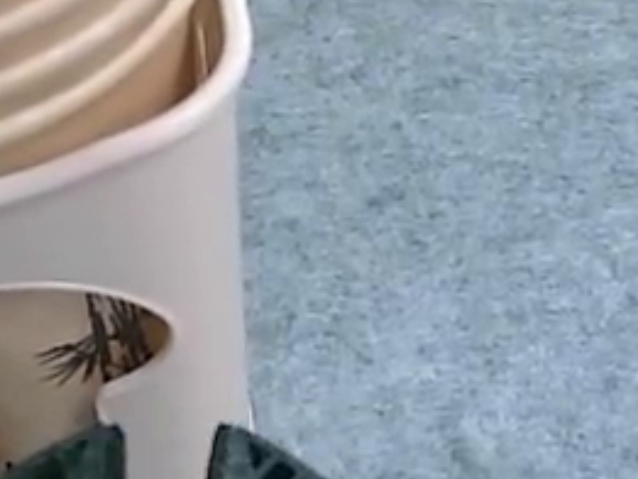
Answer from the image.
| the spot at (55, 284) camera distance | 139 millimetres |
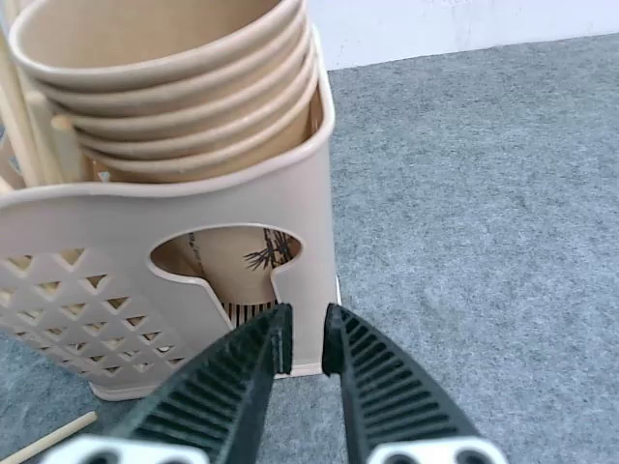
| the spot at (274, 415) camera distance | 224 millimetres |
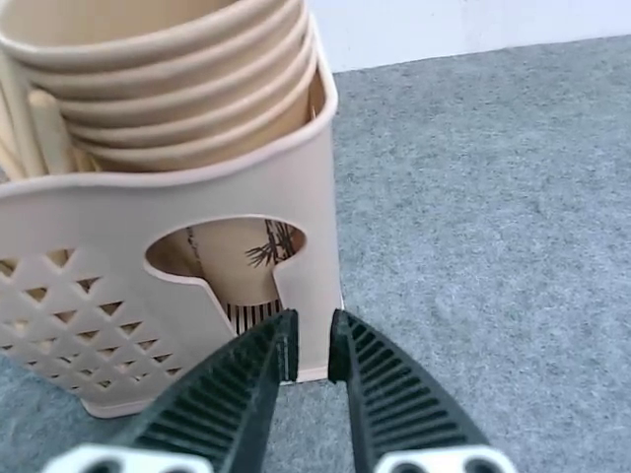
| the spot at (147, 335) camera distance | 170 millimetres |
